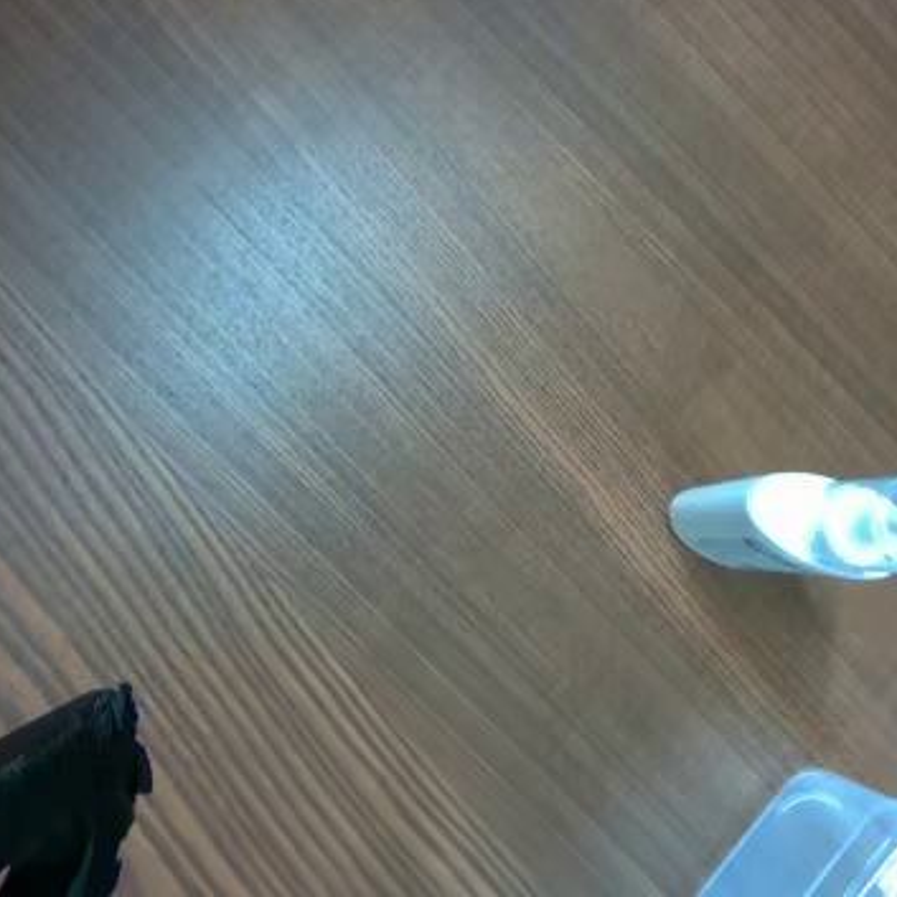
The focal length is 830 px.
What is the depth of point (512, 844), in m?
0.345
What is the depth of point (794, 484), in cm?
28.5
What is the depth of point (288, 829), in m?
0.330
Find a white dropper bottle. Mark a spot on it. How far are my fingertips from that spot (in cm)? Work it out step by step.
Where the fingertips would meet: pixel (533, 732), depth ~ 9.5 cm
White dropper bottle: pixel (789, 524), depth ~ 28.2 cm
Ahead = object depth - fingertip depth = 28.2 - 9.5 = 18.7 cm
Right of the fingertips ~ 8.5 cm
Down from the fingertips ~ -0.5 cm
Straight-line distance = sqrt(ahead**2 + right**2 + down**2) = sqrt(18.7**2 + 8.5**2 + (-0.5)**2) = 20.5 cm
